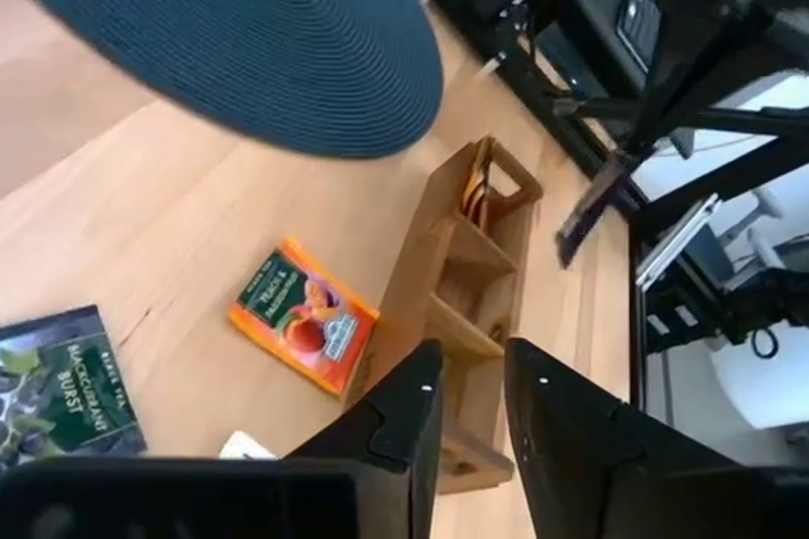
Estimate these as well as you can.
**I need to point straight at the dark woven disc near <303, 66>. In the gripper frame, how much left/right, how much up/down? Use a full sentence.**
Aligning the claw with the dark woven disc near <303, 66> in gripper coordinates takes 0.096 m to the left and 0.073 m up.

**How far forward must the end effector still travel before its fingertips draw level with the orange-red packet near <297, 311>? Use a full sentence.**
To be level with the orange-red packet near <297, 311>, the gripper must still advance 0.154 m.

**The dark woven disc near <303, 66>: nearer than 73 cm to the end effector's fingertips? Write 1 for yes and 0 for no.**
1

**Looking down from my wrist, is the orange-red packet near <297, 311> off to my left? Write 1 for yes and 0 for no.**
1

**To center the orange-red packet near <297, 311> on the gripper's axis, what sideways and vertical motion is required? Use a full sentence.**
The sideways and vertical offset from the gripper's axis to the orange-red packet near <297, 311> is 0.078 m to the left and 0.060 m down.

